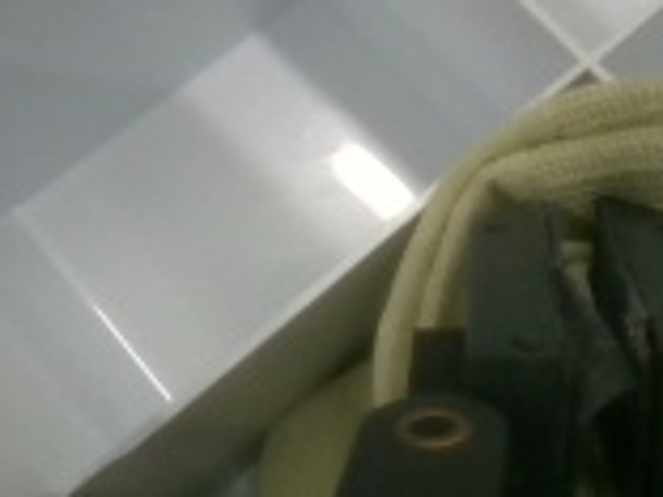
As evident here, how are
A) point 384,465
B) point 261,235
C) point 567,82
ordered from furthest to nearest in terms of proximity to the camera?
point 261,235, point 567,82, point 384,465

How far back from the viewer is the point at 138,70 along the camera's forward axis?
0.160m

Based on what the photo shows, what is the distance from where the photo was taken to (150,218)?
6.54 inches

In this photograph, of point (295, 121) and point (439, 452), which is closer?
point (439, 452)

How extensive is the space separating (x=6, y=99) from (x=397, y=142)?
6.3cm

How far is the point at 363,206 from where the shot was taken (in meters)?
0.164

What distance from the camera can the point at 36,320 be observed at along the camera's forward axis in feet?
0.531

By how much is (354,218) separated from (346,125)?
0.058ft

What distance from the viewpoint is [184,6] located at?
155 mm

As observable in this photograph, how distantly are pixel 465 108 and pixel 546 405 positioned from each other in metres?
0.088

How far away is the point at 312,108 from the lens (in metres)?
0.169

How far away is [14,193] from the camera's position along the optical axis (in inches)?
6.42

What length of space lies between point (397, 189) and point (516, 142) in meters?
0.070

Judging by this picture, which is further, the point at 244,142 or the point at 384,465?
the point at 244,142

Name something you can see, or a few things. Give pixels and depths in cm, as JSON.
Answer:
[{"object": "cream cloth", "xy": [605, 146], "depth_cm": 9.1}]

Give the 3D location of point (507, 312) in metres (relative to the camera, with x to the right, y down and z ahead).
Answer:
(0.015, 0.005, 0.079)

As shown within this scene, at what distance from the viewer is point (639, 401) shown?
0.241ft

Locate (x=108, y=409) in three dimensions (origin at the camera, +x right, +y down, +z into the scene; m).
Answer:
(-0.035, 0.026, 0.157)
